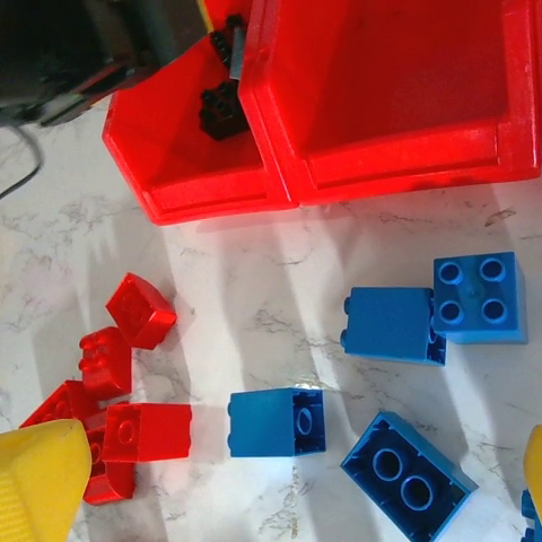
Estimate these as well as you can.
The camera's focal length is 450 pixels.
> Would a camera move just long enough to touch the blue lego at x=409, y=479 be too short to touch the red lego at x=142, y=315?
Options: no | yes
yes
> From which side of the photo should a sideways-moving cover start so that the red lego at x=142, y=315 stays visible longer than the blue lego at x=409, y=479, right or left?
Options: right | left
right
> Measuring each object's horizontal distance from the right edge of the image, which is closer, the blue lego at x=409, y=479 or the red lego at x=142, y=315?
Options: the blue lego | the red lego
the blue lego
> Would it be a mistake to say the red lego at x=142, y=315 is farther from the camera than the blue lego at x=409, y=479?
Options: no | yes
no
